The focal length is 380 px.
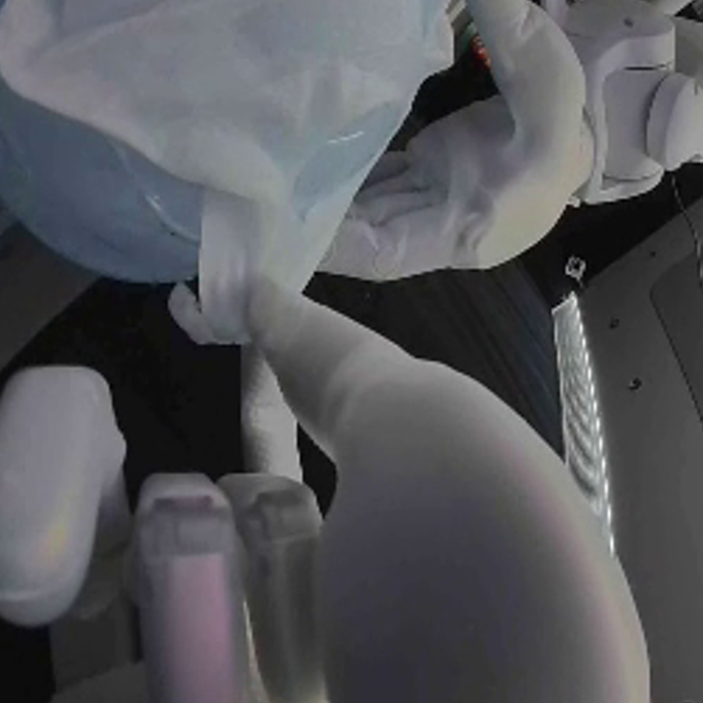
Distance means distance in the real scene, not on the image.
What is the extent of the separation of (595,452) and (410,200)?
5.888 ft

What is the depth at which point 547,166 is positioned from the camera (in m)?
0.183

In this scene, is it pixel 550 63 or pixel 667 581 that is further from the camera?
pixel 667 581

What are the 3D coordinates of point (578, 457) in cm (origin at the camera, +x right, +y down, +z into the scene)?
(107.0, 36.1, 156.5)

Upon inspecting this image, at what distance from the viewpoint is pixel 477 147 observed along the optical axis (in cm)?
19.4

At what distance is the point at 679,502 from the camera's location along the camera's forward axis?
107.0 cm

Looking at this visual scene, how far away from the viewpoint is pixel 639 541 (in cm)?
112.5

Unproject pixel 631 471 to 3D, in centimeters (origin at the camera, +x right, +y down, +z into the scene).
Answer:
(120.4, 35.8, 132.8)

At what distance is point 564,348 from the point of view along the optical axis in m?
2.045

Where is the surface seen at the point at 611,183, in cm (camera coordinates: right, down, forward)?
(18.2, -10.3, 22.8)

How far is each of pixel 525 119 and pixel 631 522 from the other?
157.8cm

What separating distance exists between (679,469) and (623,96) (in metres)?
1.541

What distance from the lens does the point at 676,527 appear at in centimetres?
102.8

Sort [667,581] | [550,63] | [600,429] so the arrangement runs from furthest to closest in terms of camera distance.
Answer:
[600,429] > [667,581] > [550,63]

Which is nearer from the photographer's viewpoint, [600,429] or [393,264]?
[393,264]

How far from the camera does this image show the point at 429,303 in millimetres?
1325

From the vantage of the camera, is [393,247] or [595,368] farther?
[595,368]

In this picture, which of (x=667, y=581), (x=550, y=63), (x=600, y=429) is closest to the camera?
(x=550, y=63)

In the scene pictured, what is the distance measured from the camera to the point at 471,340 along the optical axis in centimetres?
142.1

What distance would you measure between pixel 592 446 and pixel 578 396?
0.935ft

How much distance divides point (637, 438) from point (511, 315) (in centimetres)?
74.9

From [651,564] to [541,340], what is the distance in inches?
43.72

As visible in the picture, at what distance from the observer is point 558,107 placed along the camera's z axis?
16.7 centimetres
